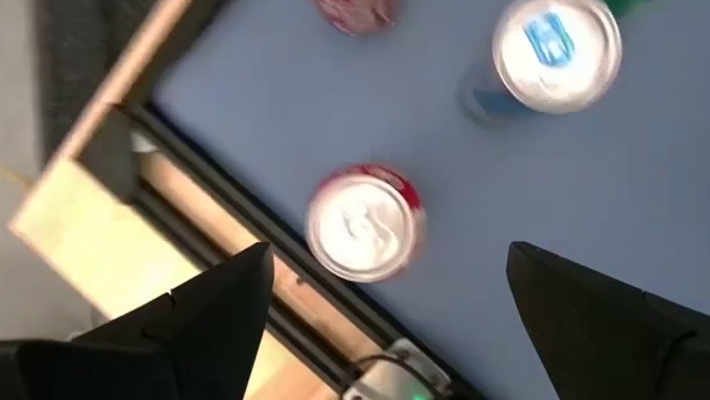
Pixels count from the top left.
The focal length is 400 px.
1. If you stretched a string from the blue can near x=549, y=54 straight to the red Coca-Cola can near x=360, y=221, how long would it be?
A: 0.120 metres
B: 0.460 metres
C: 0.294 metres
D: 0.188 metres
A
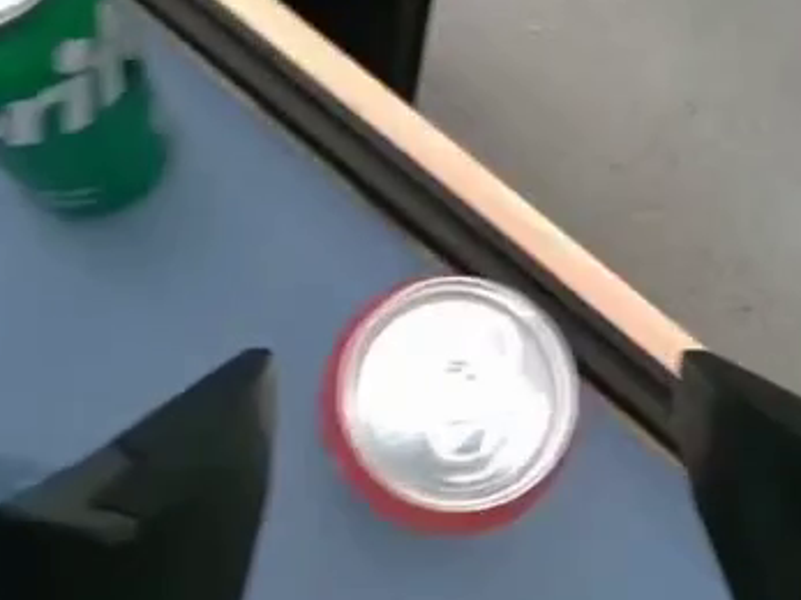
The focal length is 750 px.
2. If you stretched a string from the red canned beverage near x=453, y=405 straight to the wooden rail near x=363, y=116, how long would it be?
A: 0.162 metres
B: 0.347 metres
A
